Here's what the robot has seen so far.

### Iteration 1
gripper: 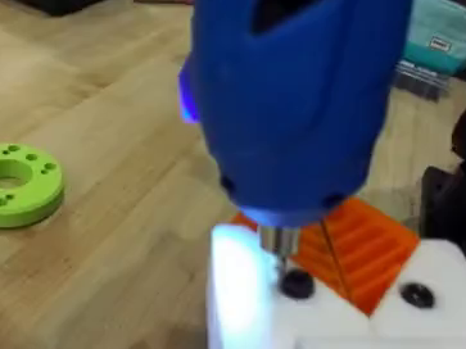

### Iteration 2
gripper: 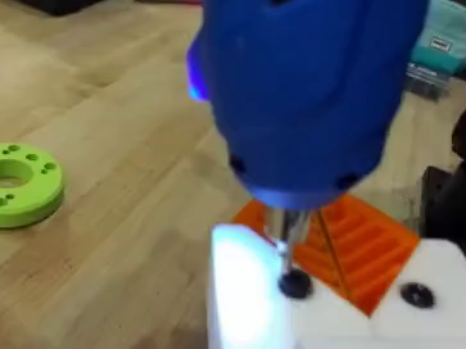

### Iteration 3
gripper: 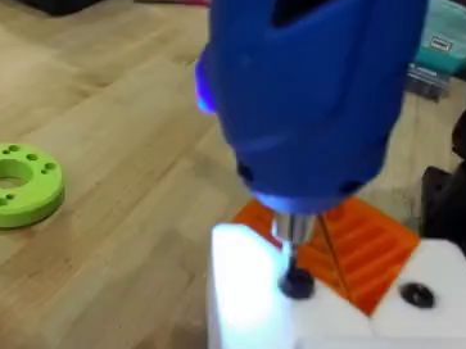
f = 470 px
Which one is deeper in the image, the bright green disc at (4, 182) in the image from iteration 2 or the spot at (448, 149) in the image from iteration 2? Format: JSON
{"estimate": "spot at (448, 149) in the image from iteration 2"}

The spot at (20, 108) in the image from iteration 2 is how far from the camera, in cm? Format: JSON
{"estimate_cm": 47.2}

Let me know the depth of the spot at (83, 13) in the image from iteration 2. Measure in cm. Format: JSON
{"estimate_cm": 70.8}

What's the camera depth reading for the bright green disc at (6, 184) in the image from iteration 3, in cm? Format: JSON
{"estimate_cm": 37.8}

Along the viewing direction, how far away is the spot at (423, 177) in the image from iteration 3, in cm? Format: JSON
{"estimate_cm": 56.9}

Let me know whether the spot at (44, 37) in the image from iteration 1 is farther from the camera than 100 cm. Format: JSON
{"estimate": false}

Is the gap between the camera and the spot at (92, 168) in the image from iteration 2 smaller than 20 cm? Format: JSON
{"estimate": false}

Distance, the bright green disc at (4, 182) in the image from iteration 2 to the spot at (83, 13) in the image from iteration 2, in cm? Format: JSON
{"estimate_cm": 42.0}

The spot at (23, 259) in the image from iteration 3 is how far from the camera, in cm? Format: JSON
{"estimate_cm": 32.7}

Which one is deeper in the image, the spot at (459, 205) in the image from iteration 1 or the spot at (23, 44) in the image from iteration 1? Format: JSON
{"estimate": "spot at (23, 44) in the image from iteration 1"}

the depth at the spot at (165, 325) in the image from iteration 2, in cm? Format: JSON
{"estimate_cm": 32.0}

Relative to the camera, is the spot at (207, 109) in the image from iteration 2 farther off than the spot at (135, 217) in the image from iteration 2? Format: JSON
{"estimate": true}

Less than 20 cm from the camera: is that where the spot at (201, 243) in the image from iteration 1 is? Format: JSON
{"estimate": false}

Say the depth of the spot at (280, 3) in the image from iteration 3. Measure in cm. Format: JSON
{"estimate_cm": 8.4}

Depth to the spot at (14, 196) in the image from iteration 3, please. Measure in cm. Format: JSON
{"estimate_cm": 34.5}

